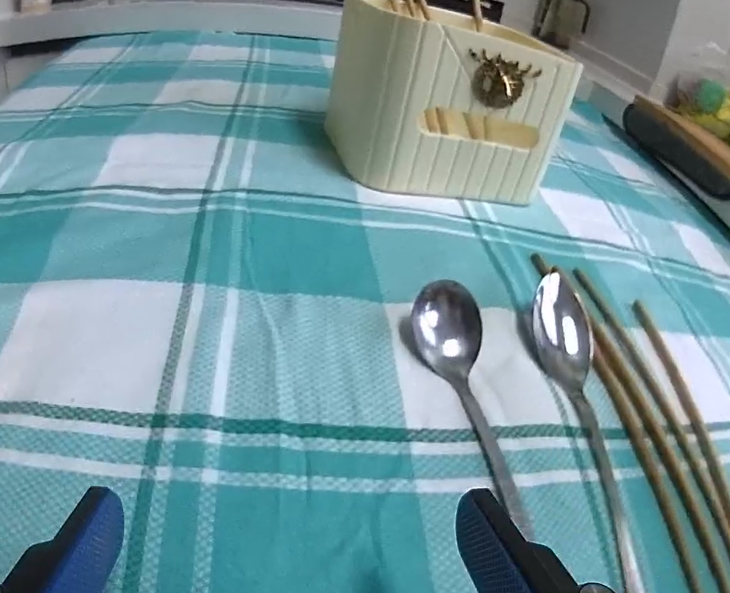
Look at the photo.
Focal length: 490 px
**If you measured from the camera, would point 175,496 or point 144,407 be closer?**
Point 175,496.

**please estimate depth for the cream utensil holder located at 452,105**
30 cm.

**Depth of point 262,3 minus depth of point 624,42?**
-29 cm.

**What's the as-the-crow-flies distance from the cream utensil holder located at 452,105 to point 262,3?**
52 cm.

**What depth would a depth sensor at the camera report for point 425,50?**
27 cm.

